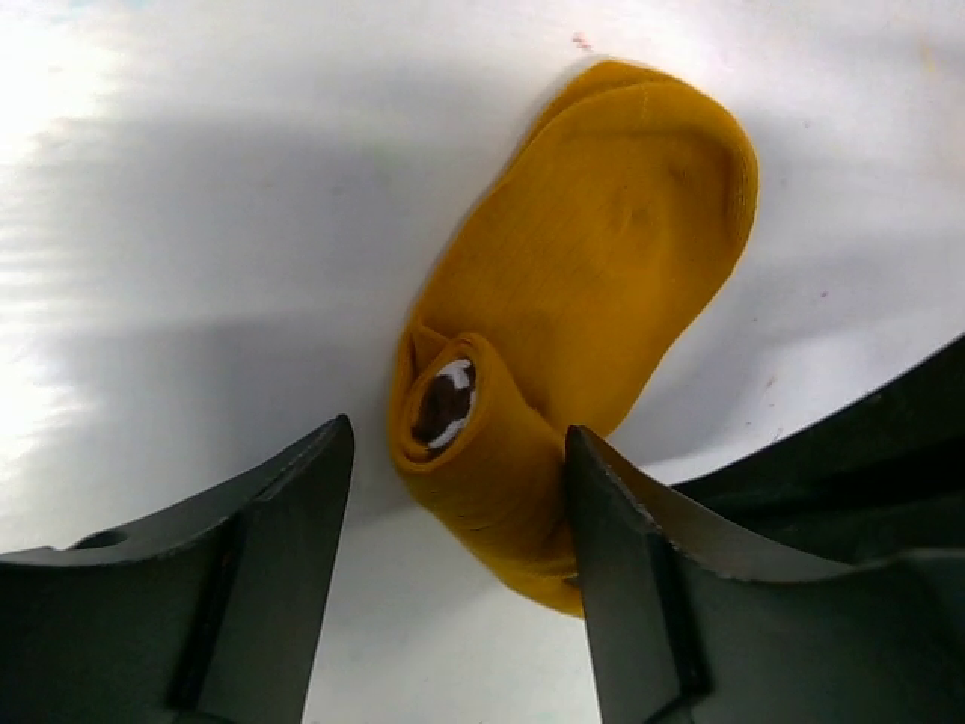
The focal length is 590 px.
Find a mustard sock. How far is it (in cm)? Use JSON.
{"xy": [611, 230], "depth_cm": 17.1}
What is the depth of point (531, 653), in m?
0.210
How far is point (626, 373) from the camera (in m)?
0.188
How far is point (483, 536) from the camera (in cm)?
14.6
